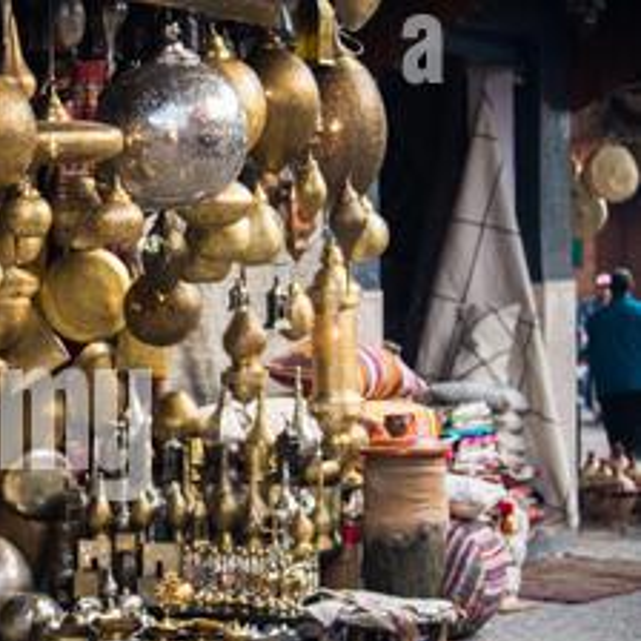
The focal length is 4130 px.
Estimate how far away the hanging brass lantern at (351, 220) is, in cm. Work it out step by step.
Edges: (346, 181), (352, 260)
Real span ~ 27.5 cm
Apparent span = sqrt((352 - 346)**2 + (260 - 181)**2) = 79 px
Depth = focal length * real span / apparent span = 4130 * 27.5 / 79 = 1437.7 cm
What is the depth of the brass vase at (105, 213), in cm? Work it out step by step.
Edges: (115, 177), (115, 249)
Real span ~ 23.3 cm
Apparent span = 249 - 177 = 72 px
Depth = focal length * real span / apparent span = 4130 * 23.3 / 72 = 1336.5 cm
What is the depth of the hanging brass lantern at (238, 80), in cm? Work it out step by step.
Edges: (210, 29), (261, 136)
Real span ~ 36.7 cm
Apparent span = sqrt((261 - 210)**2 + (136 - 29)**2) = 119 px
Depth = focal length * real span / apparent span = 4130 * 36.7 / 119 = 1273.7 cm
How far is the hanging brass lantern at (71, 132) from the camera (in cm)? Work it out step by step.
Edges: (38, 137), (124, 137)
Real span ~ 25.8 cm
Apparent span = 124 - 38 = 86 px
Depth = focal length * real span / apparent span = 4130 * 25.8 / 86 = 1239.0 cm
